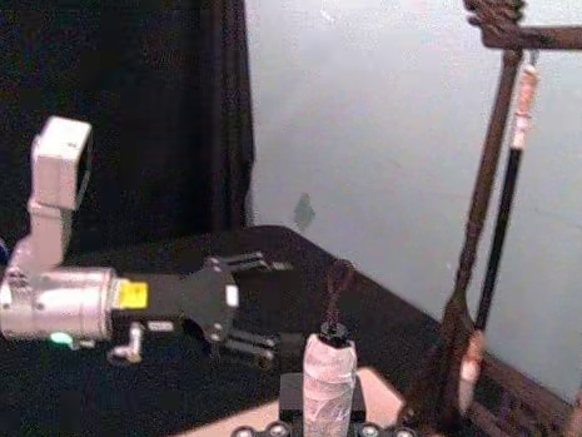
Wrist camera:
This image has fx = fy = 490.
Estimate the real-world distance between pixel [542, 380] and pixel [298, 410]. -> 0.472 m
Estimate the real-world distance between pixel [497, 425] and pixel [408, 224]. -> 0.329 m
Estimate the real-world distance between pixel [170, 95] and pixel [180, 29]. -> 0.122 m
